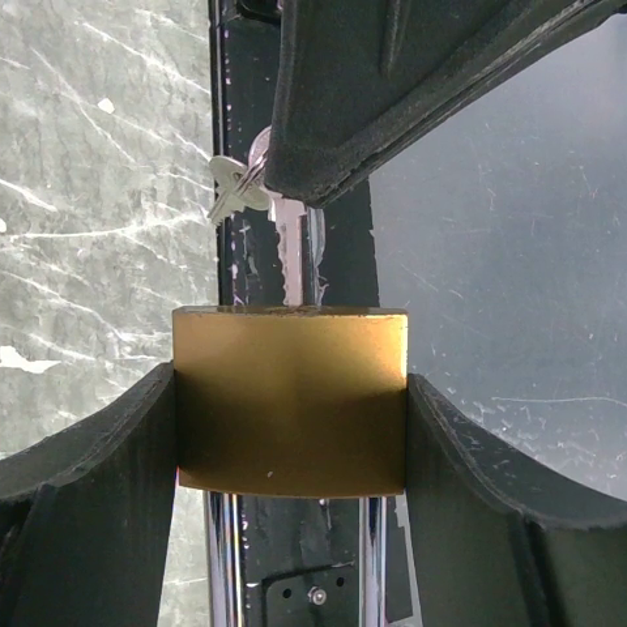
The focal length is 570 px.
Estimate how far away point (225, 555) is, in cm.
14.6
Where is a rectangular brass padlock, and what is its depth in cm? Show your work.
Location: (289, 371)
Edges: (289, 308), (289, 495)
Span in pixels = 495 - 308 = 187 px
True span ≈ 4.4 cm
Depth = focal length * true span / span in pixels = 570 * 4.4 / 187 = 13.4 cm
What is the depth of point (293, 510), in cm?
39.4
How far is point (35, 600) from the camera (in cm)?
6.4
